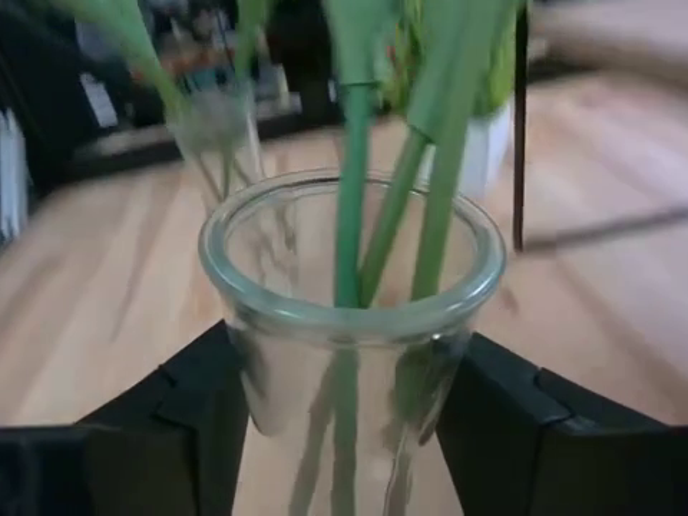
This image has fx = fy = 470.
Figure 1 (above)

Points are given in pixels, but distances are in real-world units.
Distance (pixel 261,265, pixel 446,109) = 4.9 cm
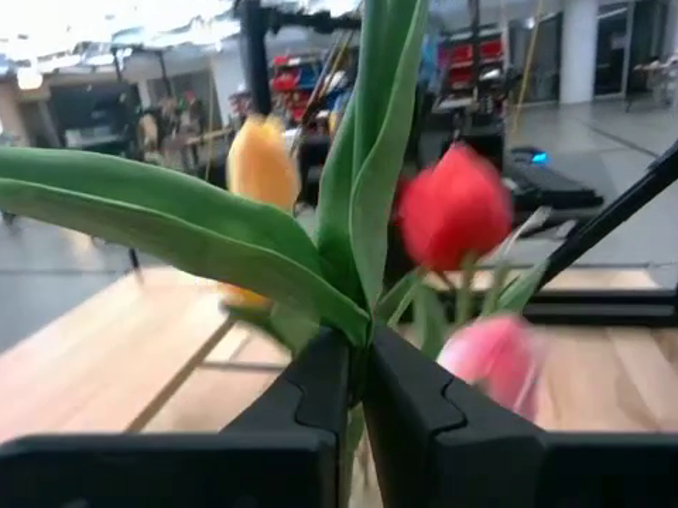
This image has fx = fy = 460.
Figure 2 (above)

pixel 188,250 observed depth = 9.3 cm
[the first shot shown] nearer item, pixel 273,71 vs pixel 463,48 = Pixel 463,48
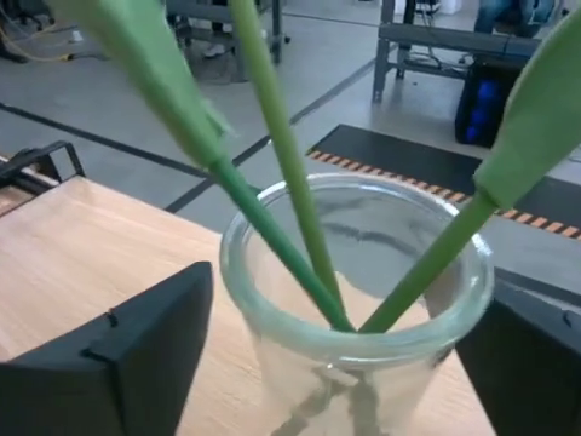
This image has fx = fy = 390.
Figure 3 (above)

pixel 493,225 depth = 180.8 cm
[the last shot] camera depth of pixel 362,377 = 8.0 cm
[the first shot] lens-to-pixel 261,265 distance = 9.9 cm
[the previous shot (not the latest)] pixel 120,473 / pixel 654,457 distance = 4.1 cm
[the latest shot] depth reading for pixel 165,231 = 28.9 cm
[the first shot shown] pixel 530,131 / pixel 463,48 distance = 44.9 cm
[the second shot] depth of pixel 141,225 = 9.1 cm
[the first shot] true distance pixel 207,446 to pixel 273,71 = 58.5 cm
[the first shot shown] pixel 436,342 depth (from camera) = 7.0 cm
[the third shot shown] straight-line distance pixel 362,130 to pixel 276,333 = 254.3 cm
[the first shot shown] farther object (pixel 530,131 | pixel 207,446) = Pixel 530,131
